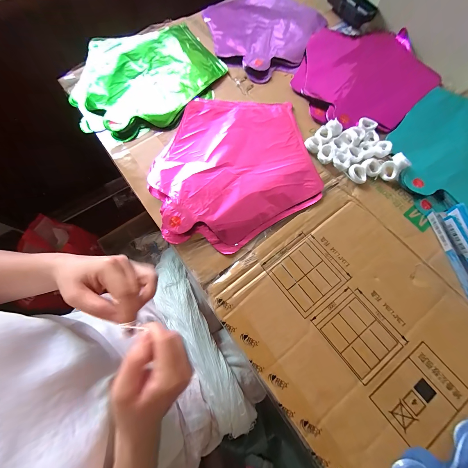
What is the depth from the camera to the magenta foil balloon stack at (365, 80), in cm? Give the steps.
Edges: (297, 69), (440, 85)
Real size across the line of sight ≈ 25.9 cm
Size in the image = √((440 − 297)² + (85 − 69)²) = 144 px
Focal length ≈ 210 px
Depth = focal length × real size / size in the image = 210 × 25.9 / 144 = 37.8 cm
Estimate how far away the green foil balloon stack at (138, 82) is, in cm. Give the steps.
Edges: (68, 98), (227, 70)
Real size across the line of sight ≈ 29.2 cm
Size in the image = √((227 − 68)² + (98 − 70)²) = 161 px
Depth = focal length × real size / size in the image = 210 × 29.2 / 161 = 38.1 cm
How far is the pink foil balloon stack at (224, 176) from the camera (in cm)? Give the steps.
Edges: (146, 180), (322, 180)
Real size across the line of sight ≈ 26.3 cm
Size in the image = 322 − 146 = 176 px
Depth = focal length × real size / size in the image = 210 × 26.3 / 176 = 31.4 cm
